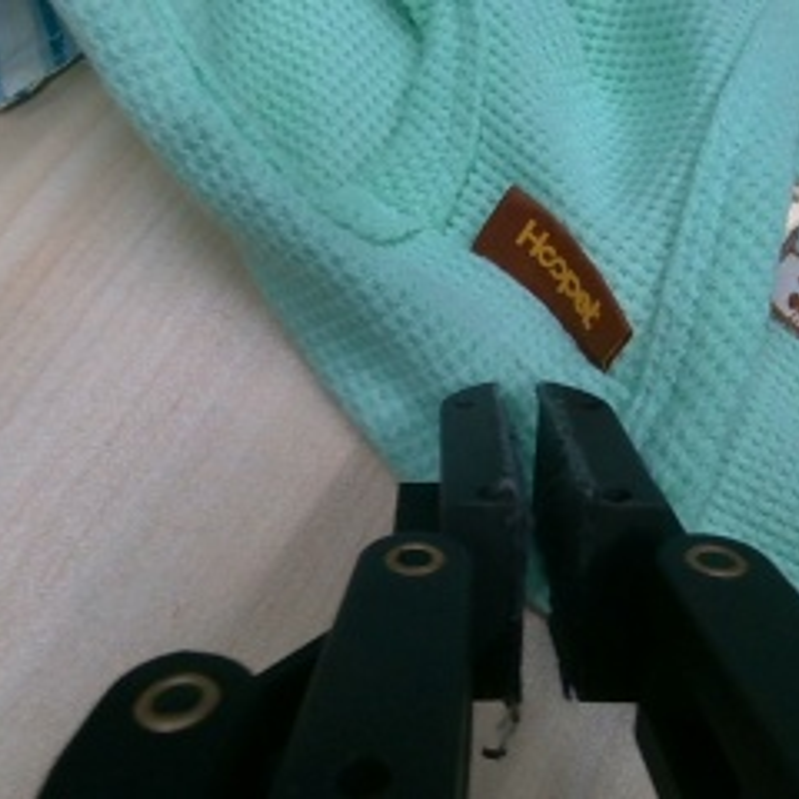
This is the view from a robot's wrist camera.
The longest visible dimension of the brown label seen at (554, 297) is 2.7 cm.
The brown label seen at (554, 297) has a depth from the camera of 10.4 cm.
